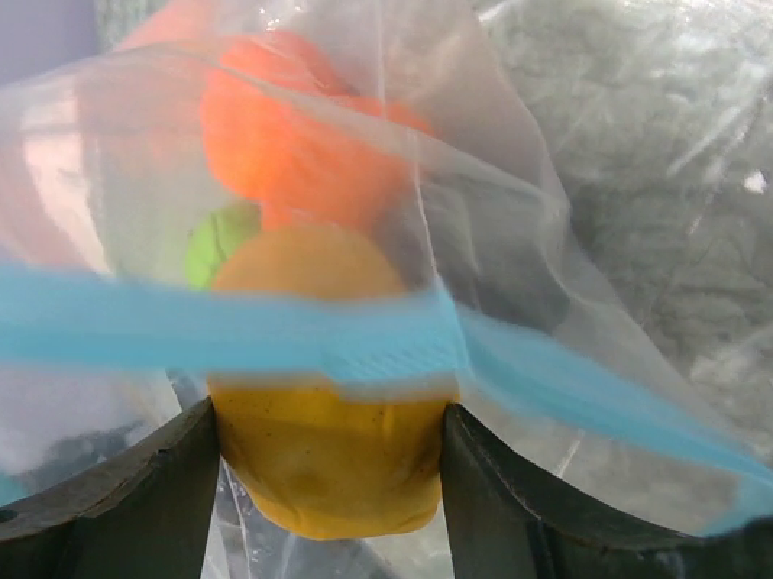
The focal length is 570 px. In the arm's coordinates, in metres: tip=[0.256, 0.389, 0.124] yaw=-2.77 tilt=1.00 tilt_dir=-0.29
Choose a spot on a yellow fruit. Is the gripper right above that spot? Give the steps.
Yellow fruit: at (333, 466)
Going straight down, the gripper lands at: (329, 415)
Gap right in the image: about 0.017 m
Gap up in the image: about -0.003 m
Image right, in the arm's axes = (cos(yaw), sin(yaw)) = (cos(-2.77), sin(-2.77)) = (-0.932, -0.363)
Image up, in the arm's axes = (-sin(yaw), cos(yaw)) = (0.363, -0.932)
Move = gap right * image right + gap up * image up = 0.017 * (-0.932, -0.363) + (-0.003) * (0.363, -0.932) = (-0.017, -0.003) m
New position = tip + move = (0.256, 0.389) + (-0.017, -0.003) = (0.239, 0.386) m
Distance to move = sqrt((-0.017)^2 + (-0.003)^2) = 0.017 m
Lined up (within 0.02 m)? 0.017 < 0.02, so yes
